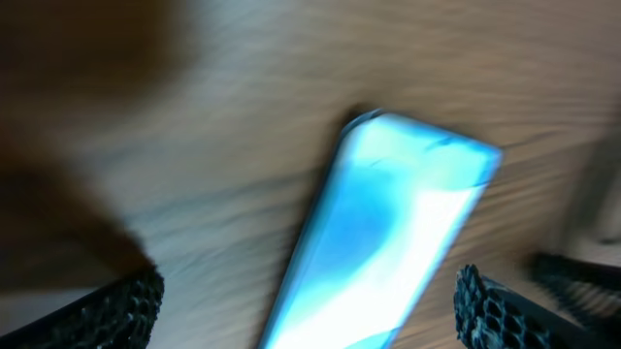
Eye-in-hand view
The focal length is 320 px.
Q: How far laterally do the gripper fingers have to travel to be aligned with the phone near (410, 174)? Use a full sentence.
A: The left-right offset of the phone near (410, 174) with respect to the end effector is 3.7 cm to the right.
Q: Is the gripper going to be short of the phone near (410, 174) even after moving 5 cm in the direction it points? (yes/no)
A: No.
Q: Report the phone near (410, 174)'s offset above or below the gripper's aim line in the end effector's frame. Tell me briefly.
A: You'd move 2.2 cm up.
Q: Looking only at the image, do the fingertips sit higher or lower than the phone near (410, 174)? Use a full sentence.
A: In the image, the fingertips appear lower than the phone near (410, 174).
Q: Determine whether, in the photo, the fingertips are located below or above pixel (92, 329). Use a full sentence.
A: The fingertips appear above pixel (92, 329) in the photo.
